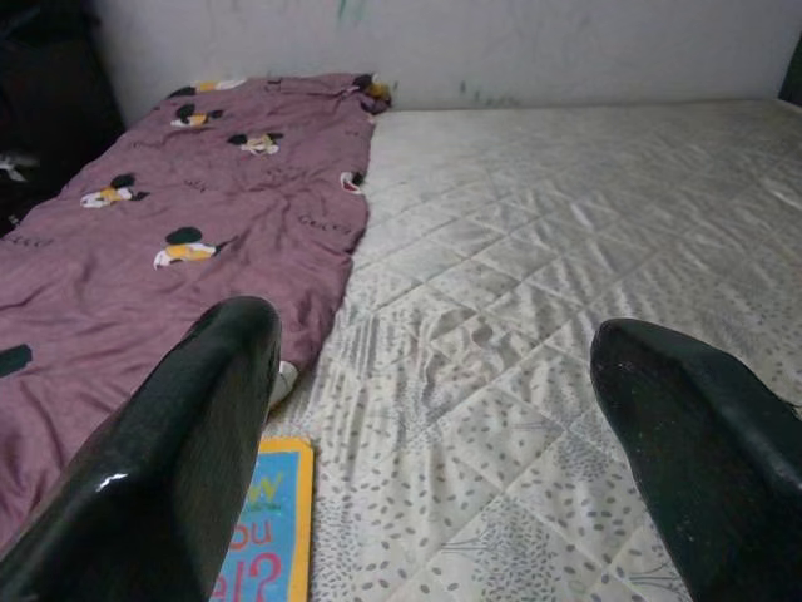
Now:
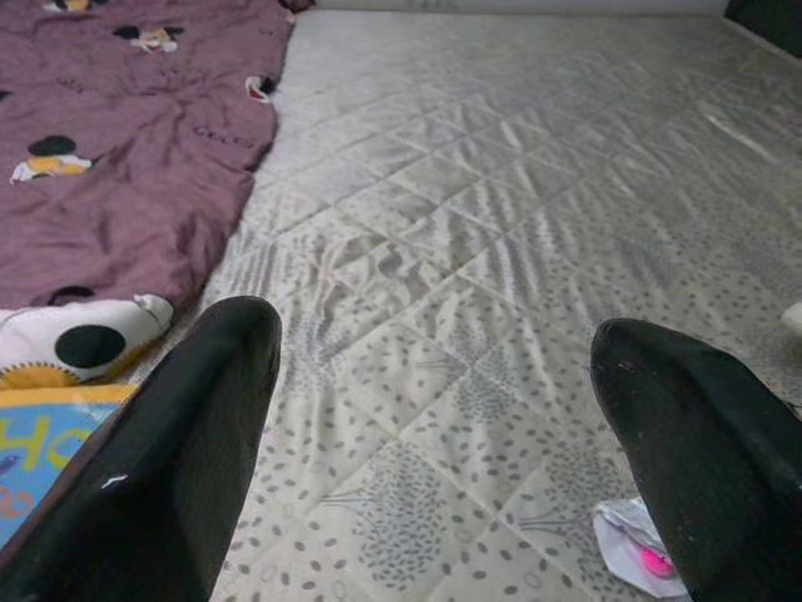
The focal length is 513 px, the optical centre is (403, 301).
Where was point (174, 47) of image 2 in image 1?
[276, 149]
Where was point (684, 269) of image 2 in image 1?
[768, 338]
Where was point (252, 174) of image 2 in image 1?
[351, 256]
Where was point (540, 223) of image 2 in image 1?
[619, 296]
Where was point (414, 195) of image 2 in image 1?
[497, 272]
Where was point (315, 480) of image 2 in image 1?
[432, 529]
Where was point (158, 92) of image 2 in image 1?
[265, 187]
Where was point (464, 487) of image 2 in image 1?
[572, 540]
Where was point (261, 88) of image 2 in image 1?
[353, 181]
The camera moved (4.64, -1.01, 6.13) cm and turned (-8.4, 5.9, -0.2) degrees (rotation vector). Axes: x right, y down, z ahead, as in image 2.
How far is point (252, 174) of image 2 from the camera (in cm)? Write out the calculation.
In image 1: (351, 256)
Lens distortion: small
Without the rotation = (351, 256) rotated by (8.4, -5.9, 0.2) degrees = (295, 177)
Shift in x = 295 - 252 = 43 px
Pixels from centre = 295 - 403 = -108 px
Depth = (focal length * move right - pixels from centre * move ahead) / shift = (513 * 4.64 - (-108) * 6.13) / 43 = (2380.32 - (-662.04)) / 43 = 3042.36 / 43 = 70.8 cm
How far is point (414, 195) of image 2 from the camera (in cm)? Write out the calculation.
In image 1: (497, 272)
Lens distortion: small
Without the rotation = (497, 272) rotated by (8.4, -5.9, 0.2) degrees = (445, 196)
Shift in x = 445 - 414 = 31 px
Pixels from centre = 445 - 403 = 42 px
Depth = (focal length * move right - pixels from centre * move ahead) / shift = (513 * 4.64 - 42 * 6.13) / 31 = (2380.32 - 257.46) / 31 = 2122.86 / 31 = 68.5 cm
